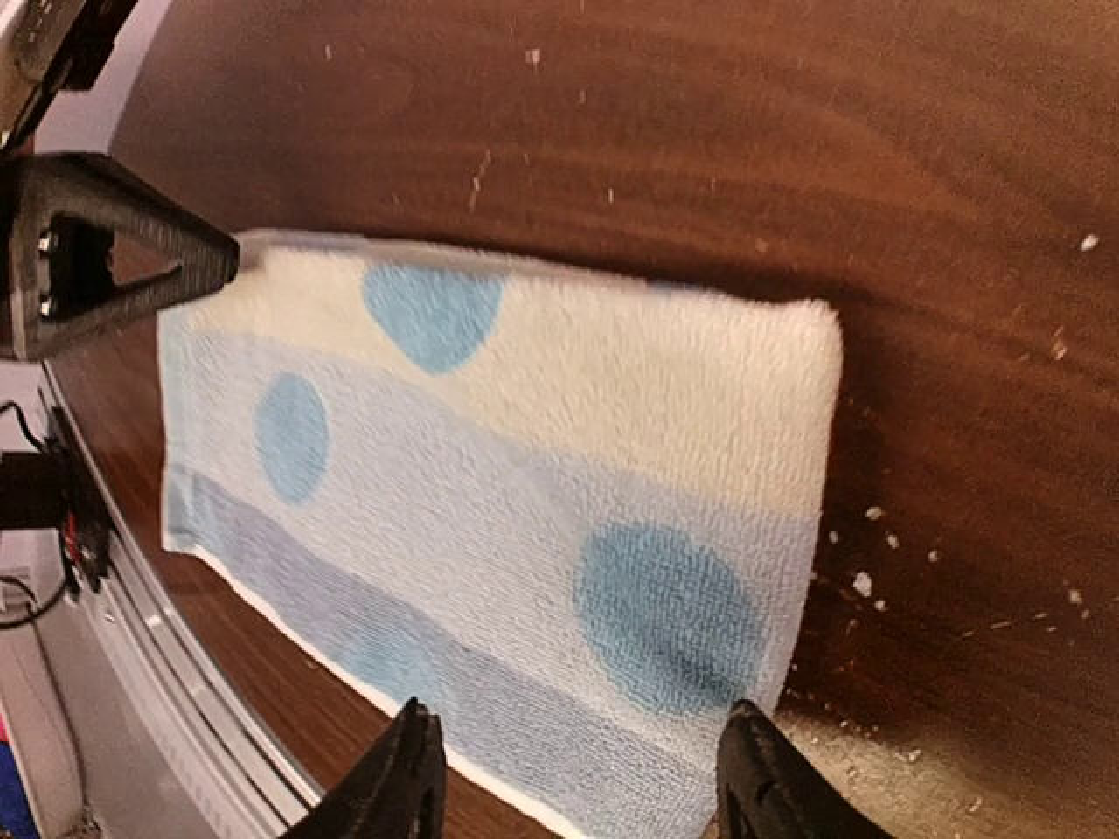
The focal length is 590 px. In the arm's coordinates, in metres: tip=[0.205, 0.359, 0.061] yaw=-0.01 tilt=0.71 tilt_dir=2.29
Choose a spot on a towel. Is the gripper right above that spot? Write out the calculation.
Towel: pixel (518, 488)
Where the gripper would land: (652, 677)
Gap right in the picture ≈ -0.031 m
Gap up in the picture ≈ 0.042 m
Picture right, in the arm's axes = (cos(yaw), sin(yaw)) = (cos(-0.01), sin(-0.01)) = (1.000, -0.010)
Picture up, in the arm's axes = (-sin(yaw), cos(yaw)) = (0.010, 1.000)
Move = gap right · picture right + gap up · picture up = -0.031 · (1.000, -0.010) + 0.042 · (0.010, 1.000) = (-0.031, 0.042) m
Goal = tip + move = (0.205, 0.359) + (-0.031, 0.042) = (0.174, 0.401) m
Distance to move = √((-0.031)² + 0.042²) = 0.052 m
Lined up (within 0.02 m)? 0.052 ≥ 0.02, so no
